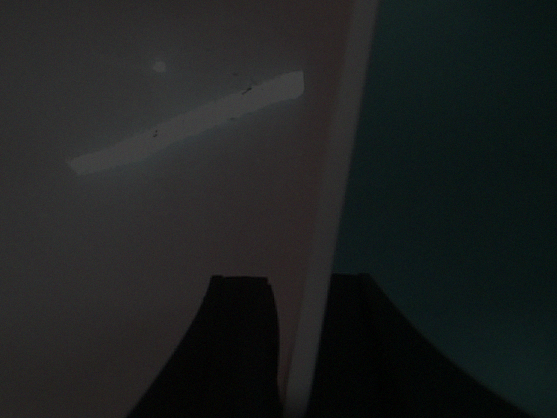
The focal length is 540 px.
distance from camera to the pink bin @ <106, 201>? About 20.4 centimeters
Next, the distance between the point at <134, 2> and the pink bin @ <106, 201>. About 7.5 centimeters
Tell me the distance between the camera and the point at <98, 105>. About 20.2 centimeters
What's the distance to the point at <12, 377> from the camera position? About 20.6 centimeters
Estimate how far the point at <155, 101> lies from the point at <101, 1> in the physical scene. About 4.3 centimeters
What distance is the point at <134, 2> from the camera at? About 19.6 centimeters
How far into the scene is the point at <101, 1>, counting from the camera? About 19.9 centimeters
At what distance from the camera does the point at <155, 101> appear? About 19.8 centimeters
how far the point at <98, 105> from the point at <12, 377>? About 10.5 centimeters
